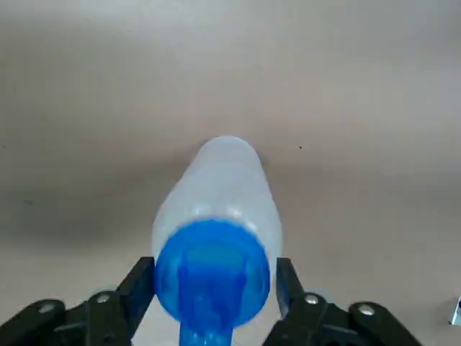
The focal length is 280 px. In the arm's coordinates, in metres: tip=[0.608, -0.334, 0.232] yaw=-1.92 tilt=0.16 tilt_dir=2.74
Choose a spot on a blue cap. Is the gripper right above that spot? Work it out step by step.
Blue cap: pixel (212, 277)
Spot straight below the gripper: (216, 267)
Offset right in the picture ~ 0.001 m
Offset up in the picture ~ 0.017 m (measured parallel to the ground, though from here the point appears below the landing spot)
Picture right, in the arm's axes = (cos(yaw), sin(yaw)) = (cos(-1.92), sin(-1.92)) = (-0.342, -0.940)
Picture up, in the arm's axes = (-sin(yaw), cos(yaw)) = (0.940, -0.342)
Move = offset right * picture right + offset up * picture up = 0.001 * (-0.342, -0.940) + 0.017 * (0.940, -0.342) = (0.016, -0.007) m
New position = tip + move = (0.608, -0.334) + (0.016, -0.007) = (0.624, -0.341) m
Length of the move = sqrt(0.016**2 + (-0.007)**2) = 0.017 m
Lined up (within 0.02 m)? 0.017 < 0.02, so yes
